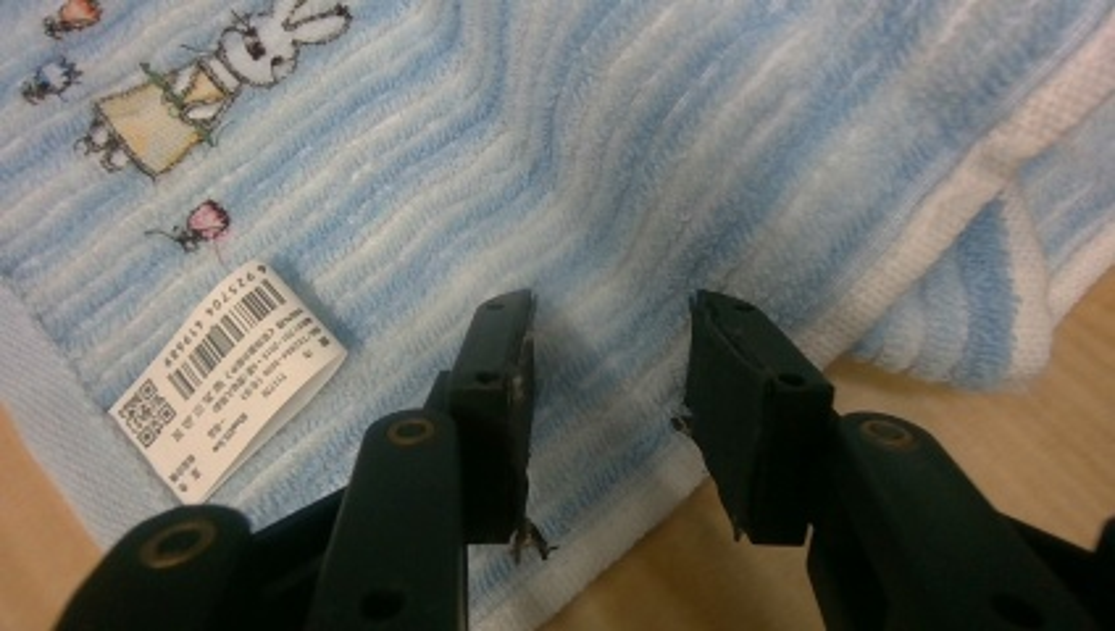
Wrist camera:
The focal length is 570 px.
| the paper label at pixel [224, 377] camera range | 11.3 centimeters |
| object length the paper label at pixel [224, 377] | 4.1 centimeters |
